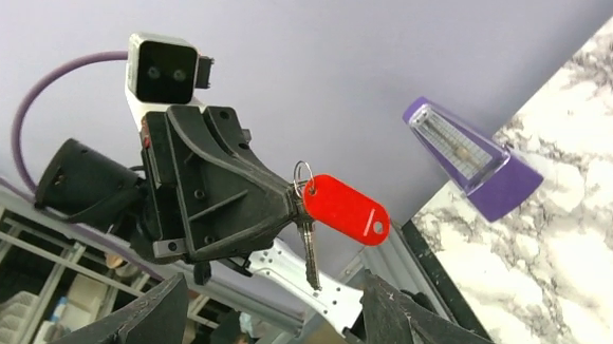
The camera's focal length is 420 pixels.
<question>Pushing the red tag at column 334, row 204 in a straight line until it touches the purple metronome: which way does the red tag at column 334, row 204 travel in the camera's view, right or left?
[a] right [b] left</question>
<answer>[a] right</answer>
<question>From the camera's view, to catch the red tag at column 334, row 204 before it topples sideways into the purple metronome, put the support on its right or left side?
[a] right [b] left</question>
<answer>[a] right</answer>
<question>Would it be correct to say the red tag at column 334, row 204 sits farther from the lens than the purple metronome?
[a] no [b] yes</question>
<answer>[a] no</answer>
